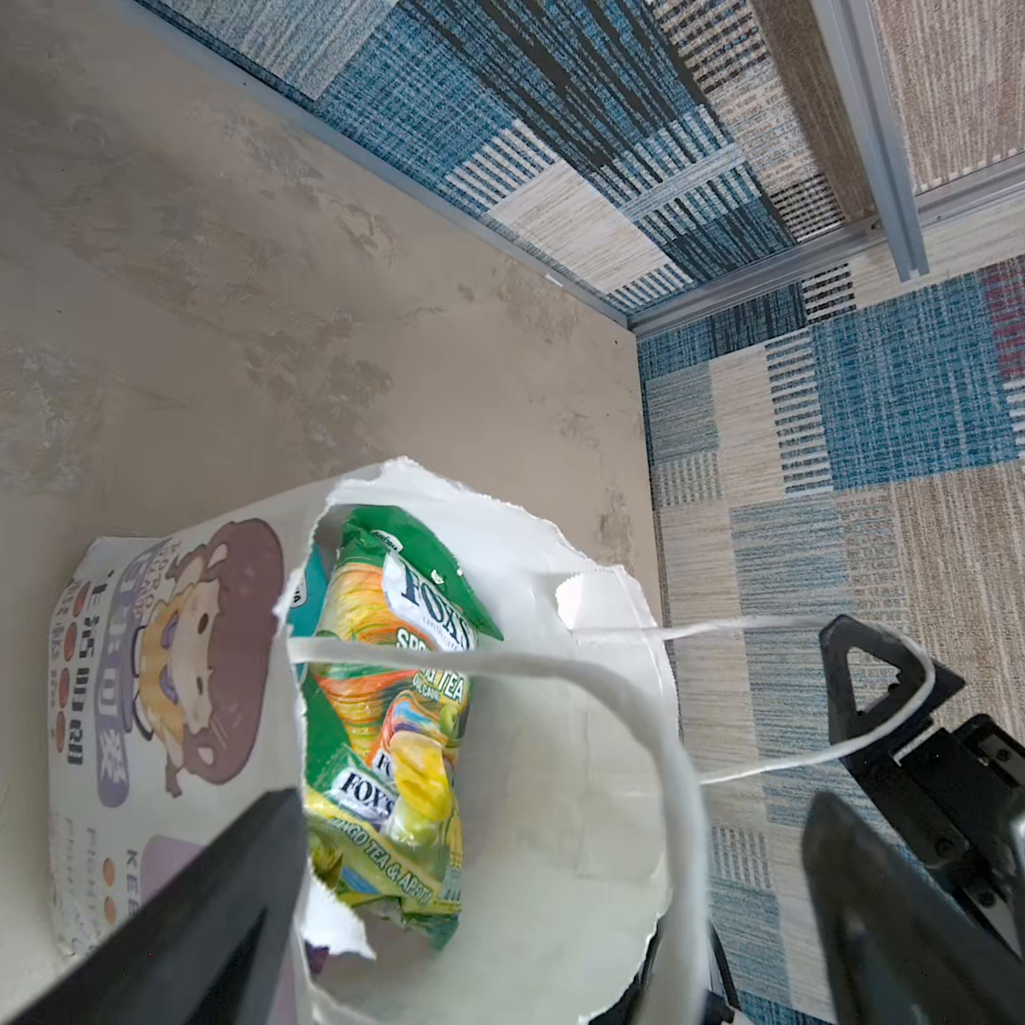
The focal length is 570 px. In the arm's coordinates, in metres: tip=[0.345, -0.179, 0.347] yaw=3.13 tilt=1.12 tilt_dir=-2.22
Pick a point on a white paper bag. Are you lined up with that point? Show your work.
White paper bag: at (169, 749)
Where the gripper would land if lowered straight down: (202, 778)
Error right in the picture ≈ -0.003 m
Error up in the picture ≈ 0.007 m
Picture right, in the arm's axes = (cos(yaw), sin(yaw)) = (cos(3.13), sin(3.13)) = (-1.000, 0.012)
Picture up, in the arm's axes = (-sin(yaw), cos(yaw)) = (-0.012, -1.000)
Move = error right × picture right + error up × picture up = -0.003 × (-1.000, 0.012) + 0.007 × (-0.012, -1.000) = (0.003, -0.007) m
Goal = tip + move = (0.345, -0.179) + (0.003, -0.007) = (0.348, -0.186) m
Distance to move = √(0.003² + (-0.007)²) = 0.008 m
Lined up (within 0.02 m)? 0.008 < 0.02, so yes
